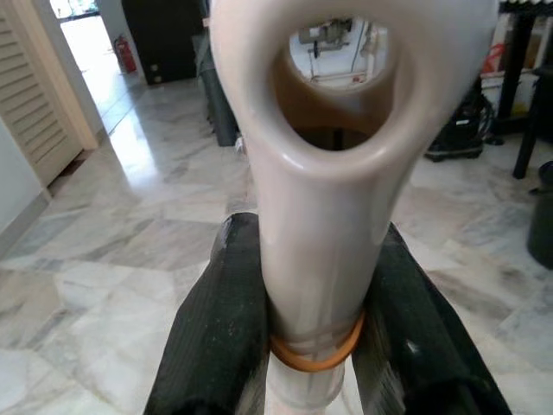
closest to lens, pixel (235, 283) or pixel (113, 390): pixel (235, 283)
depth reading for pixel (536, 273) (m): 1.02
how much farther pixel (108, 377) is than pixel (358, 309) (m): 0.88
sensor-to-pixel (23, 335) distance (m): 1.11
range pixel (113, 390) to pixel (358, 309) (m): 1.07
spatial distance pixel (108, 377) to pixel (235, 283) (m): 1.09
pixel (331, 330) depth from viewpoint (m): 0.07
